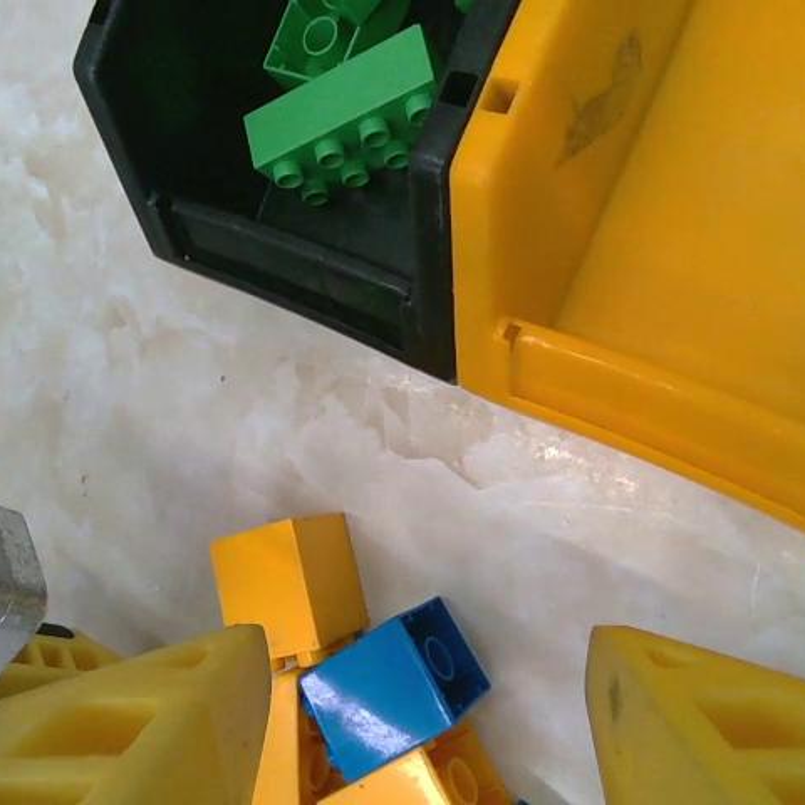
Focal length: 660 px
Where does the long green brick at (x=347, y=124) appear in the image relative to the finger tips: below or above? above
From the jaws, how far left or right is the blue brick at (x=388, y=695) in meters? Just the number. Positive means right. -0.010
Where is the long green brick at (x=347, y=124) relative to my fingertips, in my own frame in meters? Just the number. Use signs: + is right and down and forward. -0.023, -0.064, 0.146
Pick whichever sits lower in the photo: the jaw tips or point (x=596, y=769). point (x=596, y=769)
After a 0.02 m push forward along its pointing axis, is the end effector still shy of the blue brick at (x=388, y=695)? yep
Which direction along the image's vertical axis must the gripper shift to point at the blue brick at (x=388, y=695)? down
